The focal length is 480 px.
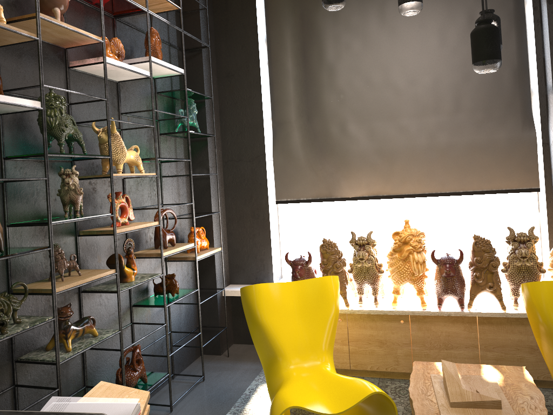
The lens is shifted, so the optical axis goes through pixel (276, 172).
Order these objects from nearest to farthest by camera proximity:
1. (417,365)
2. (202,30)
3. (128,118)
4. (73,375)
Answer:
(73,375)
(417,365)
(128,118)
(202,30)

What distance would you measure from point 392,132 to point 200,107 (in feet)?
5.58

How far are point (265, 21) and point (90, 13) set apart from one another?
1.76 m

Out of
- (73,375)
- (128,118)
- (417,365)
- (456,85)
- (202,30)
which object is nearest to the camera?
(73,375)

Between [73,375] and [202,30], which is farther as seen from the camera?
[202,30]

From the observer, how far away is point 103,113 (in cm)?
317

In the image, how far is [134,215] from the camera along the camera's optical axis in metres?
3.43

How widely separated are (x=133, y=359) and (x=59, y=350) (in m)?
0.74

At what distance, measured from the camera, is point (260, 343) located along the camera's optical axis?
2942mm

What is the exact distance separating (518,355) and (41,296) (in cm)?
304

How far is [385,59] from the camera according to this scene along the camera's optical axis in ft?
13.4

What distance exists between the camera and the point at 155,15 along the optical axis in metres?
3.36

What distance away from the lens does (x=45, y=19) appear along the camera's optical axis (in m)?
2.35

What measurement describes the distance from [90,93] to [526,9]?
3.50m

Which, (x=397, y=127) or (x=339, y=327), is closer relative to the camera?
(x=339, y=327)

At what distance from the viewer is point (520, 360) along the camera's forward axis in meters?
3.25

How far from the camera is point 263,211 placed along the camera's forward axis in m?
4.43

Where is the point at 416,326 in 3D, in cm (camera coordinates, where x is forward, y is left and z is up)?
(345, -101, -110)

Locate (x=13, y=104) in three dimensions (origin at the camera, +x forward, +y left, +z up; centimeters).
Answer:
(213, 117, 31)

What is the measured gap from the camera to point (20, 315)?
2.43 meters

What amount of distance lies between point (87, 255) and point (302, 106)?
2.26 metres

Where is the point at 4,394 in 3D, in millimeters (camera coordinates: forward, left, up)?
(2308, 1314, -1069)

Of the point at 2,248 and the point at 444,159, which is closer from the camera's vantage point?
the point at 2,248
